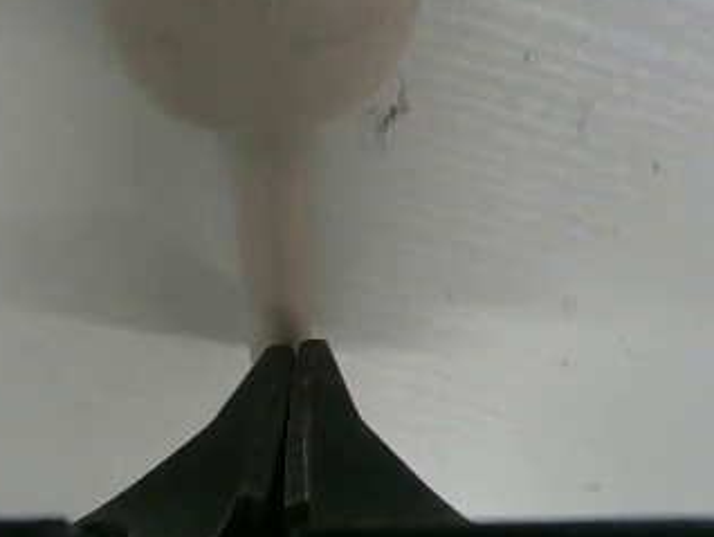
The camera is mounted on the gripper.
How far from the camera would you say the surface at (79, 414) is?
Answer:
167 mm.
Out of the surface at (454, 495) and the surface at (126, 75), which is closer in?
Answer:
The surface at (126, 75).
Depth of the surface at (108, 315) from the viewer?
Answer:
156 mm.
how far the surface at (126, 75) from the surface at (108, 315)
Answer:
45 mm.
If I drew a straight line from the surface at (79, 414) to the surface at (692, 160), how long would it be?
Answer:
117 mm.
